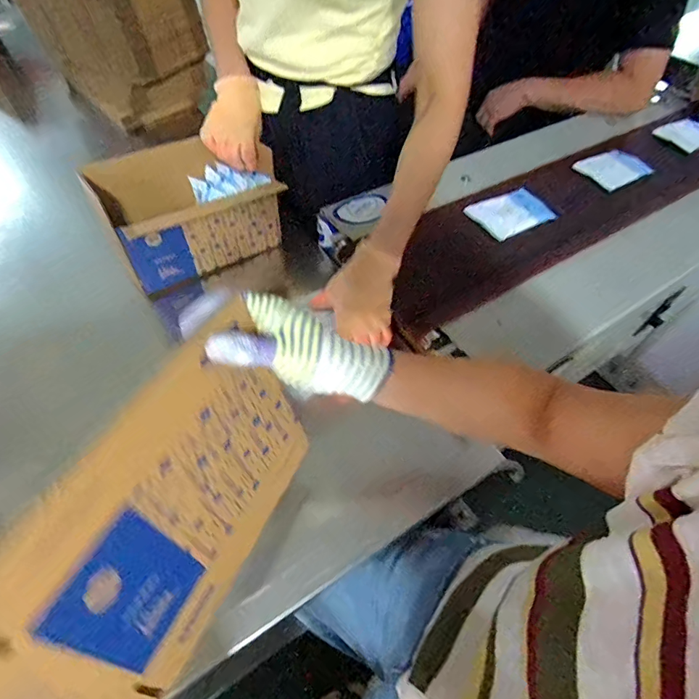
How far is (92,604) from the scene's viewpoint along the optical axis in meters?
0.261

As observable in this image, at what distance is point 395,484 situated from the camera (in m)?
0.679

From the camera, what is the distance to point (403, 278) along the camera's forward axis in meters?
0.854

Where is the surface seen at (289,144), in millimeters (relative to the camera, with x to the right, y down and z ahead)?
(-97, -332, 704)

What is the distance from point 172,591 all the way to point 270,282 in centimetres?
57.7

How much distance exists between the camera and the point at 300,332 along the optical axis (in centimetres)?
33.8

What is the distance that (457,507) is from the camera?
1.923 feet

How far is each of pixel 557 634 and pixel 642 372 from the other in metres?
1.467

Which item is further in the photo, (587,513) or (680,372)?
(680,372)

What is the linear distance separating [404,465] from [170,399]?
0.450 m

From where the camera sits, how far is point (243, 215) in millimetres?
692

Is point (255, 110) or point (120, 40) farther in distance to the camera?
point (120, 40)

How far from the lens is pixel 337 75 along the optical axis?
63.1 cm

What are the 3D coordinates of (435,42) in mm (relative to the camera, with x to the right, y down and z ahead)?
(95, -340, 482)

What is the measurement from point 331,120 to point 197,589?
25.77 inches

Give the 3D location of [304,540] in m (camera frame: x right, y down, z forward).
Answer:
(-0.070, 0.301, 0.686)

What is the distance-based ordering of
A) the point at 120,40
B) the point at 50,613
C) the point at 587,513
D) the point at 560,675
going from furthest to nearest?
the point at 120,40, the point at 587,513, the point at 560,675, the point at 50,613

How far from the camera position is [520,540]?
55.5cm

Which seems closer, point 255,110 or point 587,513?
point 587,513

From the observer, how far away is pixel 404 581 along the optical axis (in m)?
0.557

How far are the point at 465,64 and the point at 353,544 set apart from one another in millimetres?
667

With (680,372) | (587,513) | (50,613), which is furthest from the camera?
(680,372)

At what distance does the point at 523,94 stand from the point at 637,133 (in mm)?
287
